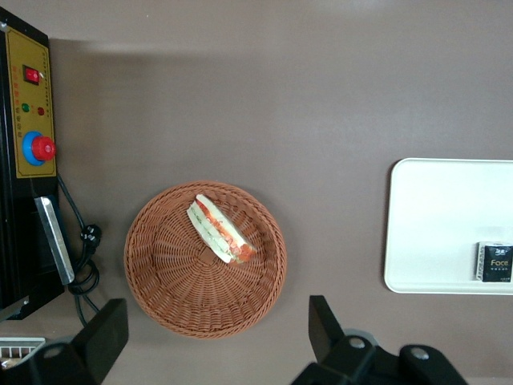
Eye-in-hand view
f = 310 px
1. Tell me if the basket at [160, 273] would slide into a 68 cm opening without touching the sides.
yes
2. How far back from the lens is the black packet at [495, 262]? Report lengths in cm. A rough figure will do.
about 60 cm
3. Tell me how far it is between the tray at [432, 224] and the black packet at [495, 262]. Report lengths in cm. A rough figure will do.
about 14 cm
